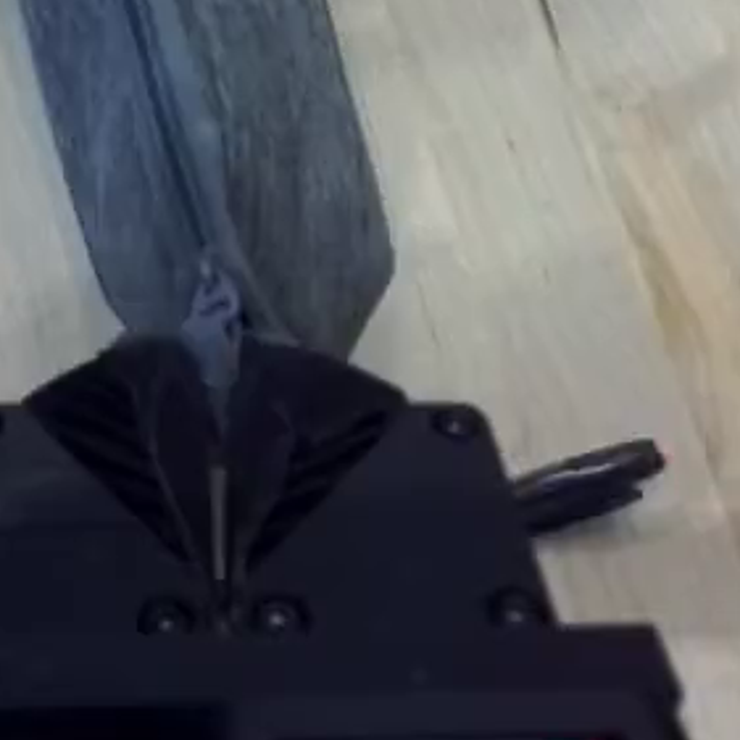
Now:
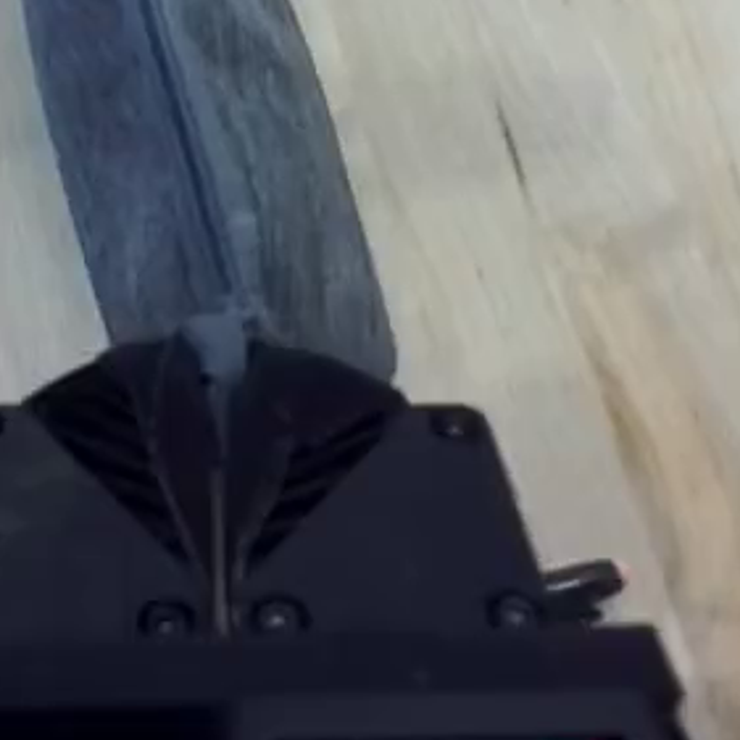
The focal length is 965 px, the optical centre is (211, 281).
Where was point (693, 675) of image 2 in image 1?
[736, 551]
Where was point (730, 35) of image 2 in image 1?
out of view
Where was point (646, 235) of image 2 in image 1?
[691, 93]
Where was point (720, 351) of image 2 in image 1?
out of view
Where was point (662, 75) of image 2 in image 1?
out of view
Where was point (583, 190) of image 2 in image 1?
[622, 46]
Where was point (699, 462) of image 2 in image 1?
out of view
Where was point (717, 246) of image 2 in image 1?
out of view
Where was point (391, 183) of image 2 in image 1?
[412, 47]
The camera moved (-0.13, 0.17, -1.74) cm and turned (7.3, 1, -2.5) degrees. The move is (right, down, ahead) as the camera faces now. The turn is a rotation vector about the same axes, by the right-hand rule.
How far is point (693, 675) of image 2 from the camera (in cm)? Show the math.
In image 1: (736, 551)
Lens distortion: small
With the camera's turn undone = (736, 551) rotated by (-7.3, -1, 2.5) degrees = (723, 710)
Shift in y = 710 − 675 = 35 px
Pixels from centre = 710 − 281 = 429 px
Depth = (focal length × move down − pixels from centre × move ahead) ÷ shift = (965 × 0.17 − 429 × (-1.74)) ÷ 35 = (164.05 − (-746.46)) ÷ 35 = 910.51 ÷ 35 = 26.0 cm
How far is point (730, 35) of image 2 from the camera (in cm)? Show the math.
In image 1: out of view, so can't triangulate
Estimated depth ≈ 32.1 cm
